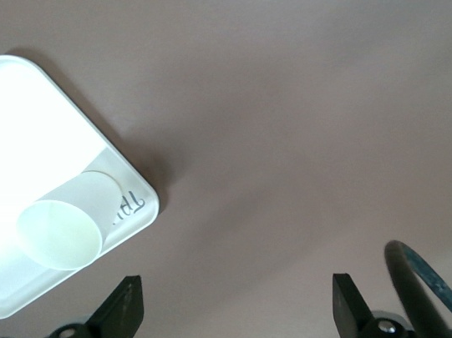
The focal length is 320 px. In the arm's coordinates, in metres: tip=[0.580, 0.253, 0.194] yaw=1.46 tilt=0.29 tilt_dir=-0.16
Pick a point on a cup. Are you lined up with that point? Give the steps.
Cup: pixel (62, 230)
Where the gripper would land: (248, 146)
Offset right in the picture ≈ -0.192 m
Offset up in the picture ≈ -0.074 m
Picture right, in the arm's axes = (cos(yaw), sin(yaw)) = (cos(1.46), sin(1.46)) = (0.111, 0.994)
Picture up, in the arm's axes = (-sin(yaw), cos(yaw)) = (-0.994, 0.111)
Move = offset right * picture right + offset up * picture up = -0.192 * (0.111, 0.994) + (-0.074) * (-0.994, 0.111) = (0.052, -0.199) m
New position = tip + move = (0.580, 0.253) + (0.052, -0.199) = (0.632, 0.054) m
Distance to move = sqrt(0.052^2 + (-0.199)^2) = 0.206 m
Lined up (within 0.02 m)? 0.206 >= 0.02, so no
